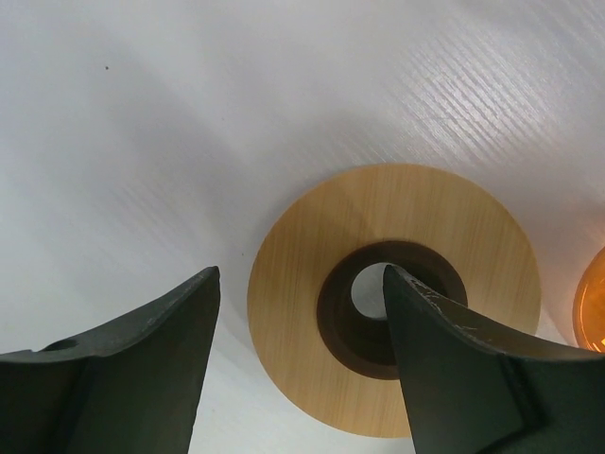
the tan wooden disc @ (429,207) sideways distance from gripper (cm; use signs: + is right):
+4.9
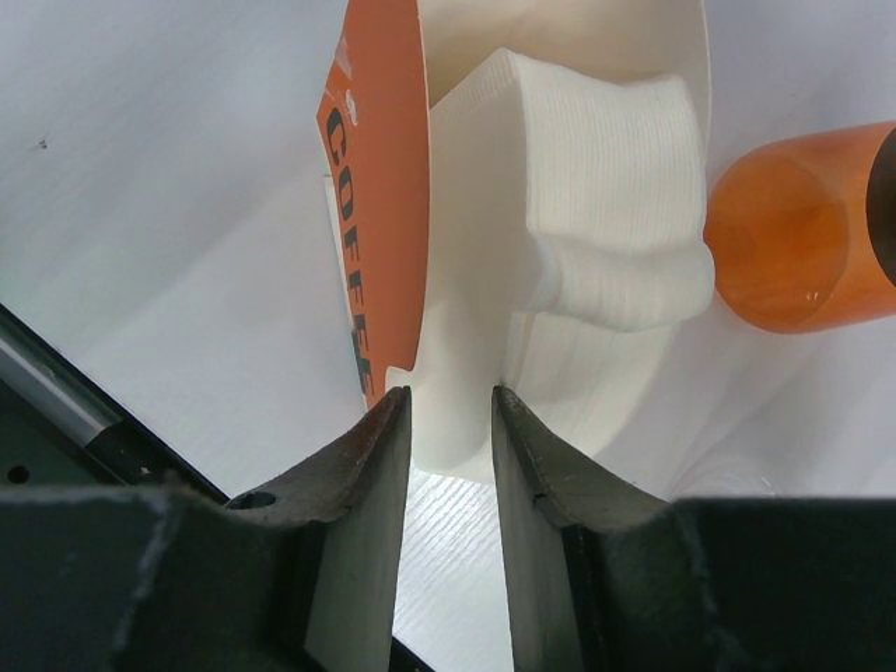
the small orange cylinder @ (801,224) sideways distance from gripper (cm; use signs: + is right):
+13.5
